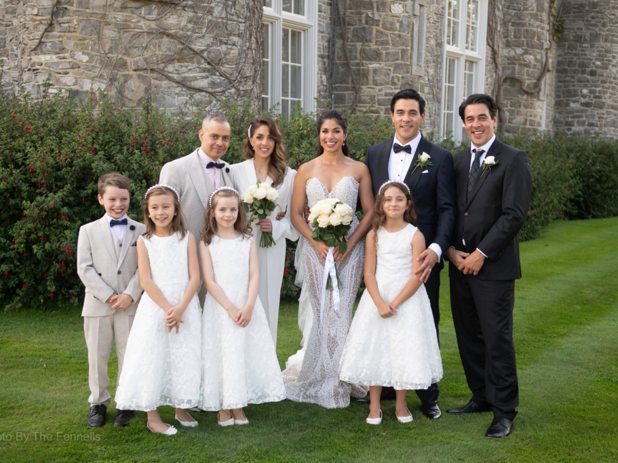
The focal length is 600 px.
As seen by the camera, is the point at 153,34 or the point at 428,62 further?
the point at 428,62

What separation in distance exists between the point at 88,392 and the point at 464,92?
1371cm

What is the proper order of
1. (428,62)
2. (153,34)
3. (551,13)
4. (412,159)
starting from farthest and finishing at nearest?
1. (551,13)
2. (428,62)
3. (153,34)
4. (412,159)

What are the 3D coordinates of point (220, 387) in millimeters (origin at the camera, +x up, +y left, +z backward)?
(-1018, 580, -3888)

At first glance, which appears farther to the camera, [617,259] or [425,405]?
[617,259]

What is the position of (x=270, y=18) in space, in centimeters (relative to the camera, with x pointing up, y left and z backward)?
(389, 71, -1088)

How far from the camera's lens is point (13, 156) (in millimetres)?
6491

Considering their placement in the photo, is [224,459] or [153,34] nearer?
[224,459]

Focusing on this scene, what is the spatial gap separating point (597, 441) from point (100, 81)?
7.13m

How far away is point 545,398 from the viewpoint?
15.1 ft

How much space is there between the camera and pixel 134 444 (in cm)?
367

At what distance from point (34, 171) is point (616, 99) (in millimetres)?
19042

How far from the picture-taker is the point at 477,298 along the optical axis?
4005mm

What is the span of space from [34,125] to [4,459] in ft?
13.8

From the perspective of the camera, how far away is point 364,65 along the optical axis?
11887 mm

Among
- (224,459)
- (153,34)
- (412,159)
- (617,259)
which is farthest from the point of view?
(617,259)

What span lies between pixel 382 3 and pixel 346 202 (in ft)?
27.8

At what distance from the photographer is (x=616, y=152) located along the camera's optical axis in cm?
1641

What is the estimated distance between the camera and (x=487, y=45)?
16.2 metres

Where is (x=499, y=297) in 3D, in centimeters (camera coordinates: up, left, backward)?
(-44, -125, -392)

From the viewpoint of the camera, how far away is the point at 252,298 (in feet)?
13.0

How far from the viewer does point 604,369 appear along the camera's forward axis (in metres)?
5.26

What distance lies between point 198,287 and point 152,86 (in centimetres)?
495
